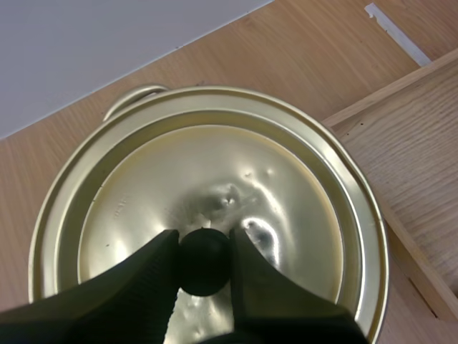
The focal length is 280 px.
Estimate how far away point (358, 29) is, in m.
0.271
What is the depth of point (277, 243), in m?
0.142
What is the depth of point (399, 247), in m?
0.194
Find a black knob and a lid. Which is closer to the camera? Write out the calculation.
Black knob: pixel (204, 264), depth ≈ 11.6 cm
Lid: pixel (215, 173), depth ≈ 14.7 cm
Depths: 11.6 < 14.7
Answer: black knob
